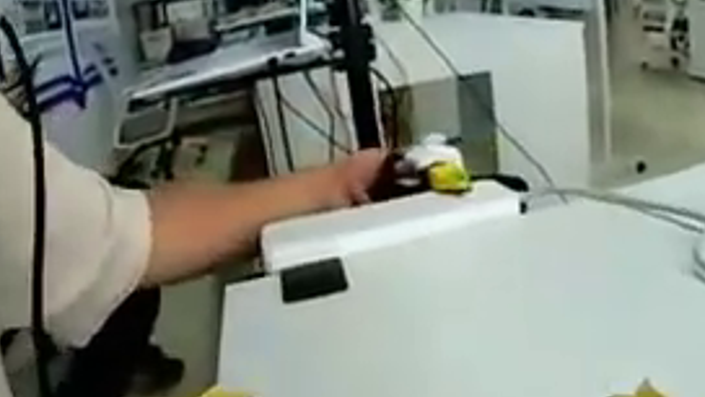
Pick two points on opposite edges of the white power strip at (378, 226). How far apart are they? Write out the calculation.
Real size ≈ 22.5 cm
Opposite edges: (264, 249), (518, 199)
Size in pixels = sqrt((518 - 264)^2 + (249 - 199)^2) = 259 px
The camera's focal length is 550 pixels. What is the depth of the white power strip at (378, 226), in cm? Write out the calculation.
Depth = focal length * real size / size in pixels = 550 * 22.5 / 259 = 47.8 cm
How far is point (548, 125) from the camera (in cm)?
207.1
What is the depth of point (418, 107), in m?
2.211
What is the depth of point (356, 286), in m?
0.394
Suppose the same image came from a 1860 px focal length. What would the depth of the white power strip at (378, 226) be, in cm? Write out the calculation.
Depth = focal length * real size / size in pixels = 1860 * 22.5 / 259 = 161.6 cm
